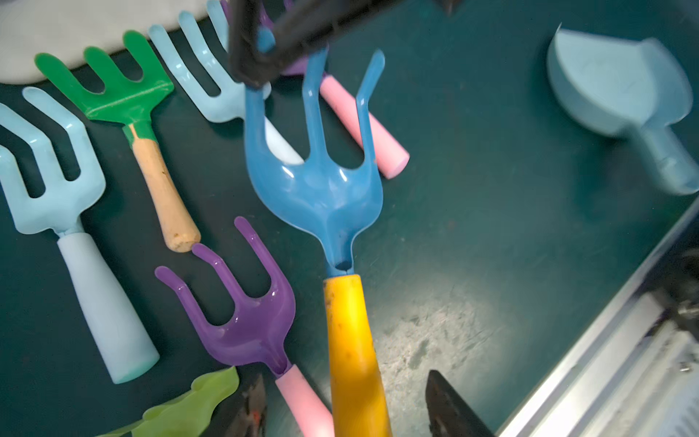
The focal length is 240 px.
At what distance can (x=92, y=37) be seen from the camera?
19.2 centimetres

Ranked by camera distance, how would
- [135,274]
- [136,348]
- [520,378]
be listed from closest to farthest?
[136,348], [135,274], [520,378]

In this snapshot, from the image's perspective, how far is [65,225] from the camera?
7.10 inches

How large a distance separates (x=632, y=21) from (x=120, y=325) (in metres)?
0.629

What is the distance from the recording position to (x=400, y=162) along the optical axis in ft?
0.693

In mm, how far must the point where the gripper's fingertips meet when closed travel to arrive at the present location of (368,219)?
60

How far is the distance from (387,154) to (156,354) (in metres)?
0.222

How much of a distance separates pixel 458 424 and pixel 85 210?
27.1 cm

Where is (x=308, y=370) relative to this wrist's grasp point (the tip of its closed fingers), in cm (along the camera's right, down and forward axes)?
(-2.8, 4.8, 9.0)

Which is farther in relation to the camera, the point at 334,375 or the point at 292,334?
the point at 292,334

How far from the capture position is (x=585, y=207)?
249 mm

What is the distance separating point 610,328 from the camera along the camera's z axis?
227 millimetres

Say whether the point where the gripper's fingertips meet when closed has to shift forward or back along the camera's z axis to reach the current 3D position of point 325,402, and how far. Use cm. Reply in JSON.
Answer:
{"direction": "forward", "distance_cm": 8.7}

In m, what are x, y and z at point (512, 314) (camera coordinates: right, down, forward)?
(0.148, 0.070, 0.217)

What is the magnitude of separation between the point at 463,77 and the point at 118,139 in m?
0.336

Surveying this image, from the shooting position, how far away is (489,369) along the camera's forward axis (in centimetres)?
20.5

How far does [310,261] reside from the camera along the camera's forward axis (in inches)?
7.98

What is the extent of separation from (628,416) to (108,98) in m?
0.511

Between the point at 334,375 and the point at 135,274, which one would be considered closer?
the point at 334,375

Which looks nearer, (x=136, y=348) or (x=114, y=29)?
(x=136, y=348)

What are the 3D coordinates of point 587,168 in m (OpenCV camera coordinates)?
(0.256, -0.062, 0.259)

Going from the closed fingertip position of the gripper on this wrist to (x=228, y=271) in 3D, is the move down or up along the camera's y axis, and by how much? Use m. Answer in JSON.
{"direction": "up", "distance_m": 0.021}

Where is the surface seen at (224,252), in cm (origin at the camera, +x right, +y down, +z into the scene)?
(-9.7, 1.7, 19.5)

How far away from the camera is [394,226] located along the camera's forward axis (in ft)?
0.720

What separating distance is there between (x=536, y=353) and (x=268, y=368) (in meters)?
0.227

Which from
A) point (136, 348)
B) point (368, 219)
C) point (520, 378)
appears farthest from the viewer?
point (520, 378)

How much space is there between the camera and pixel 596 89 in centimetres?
26.0
